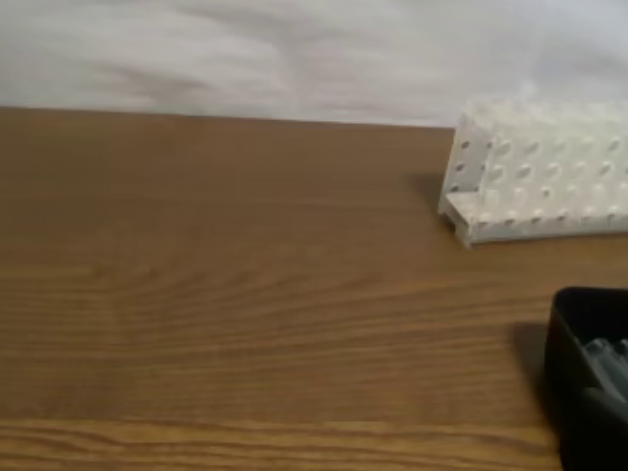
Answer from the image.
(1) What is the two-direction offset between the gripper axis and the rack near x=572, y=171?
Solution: 21.7 centimeters to the right, 10.4 centimeters down
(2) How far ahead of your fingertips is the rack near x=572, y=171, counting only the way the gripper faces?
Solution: ~34.2 centimeters
